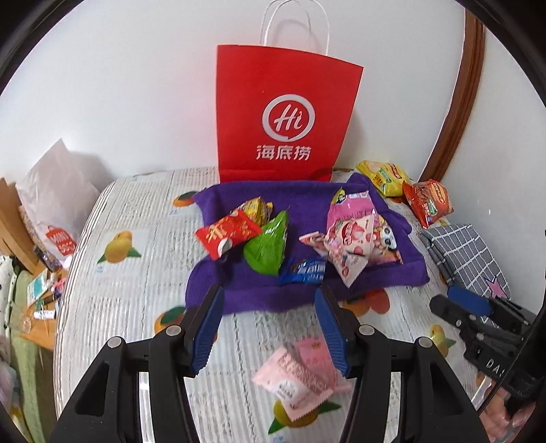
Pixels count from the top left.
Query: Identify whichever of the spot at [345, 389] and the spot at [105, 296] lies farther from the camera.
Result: The spot at [105, 296]
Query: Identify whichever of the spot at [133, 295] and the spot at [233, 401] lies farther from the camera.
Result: The spot at [133, 295]
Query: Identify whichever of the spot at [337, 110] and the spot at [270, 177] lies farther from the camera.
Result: The spot at [270, 177]
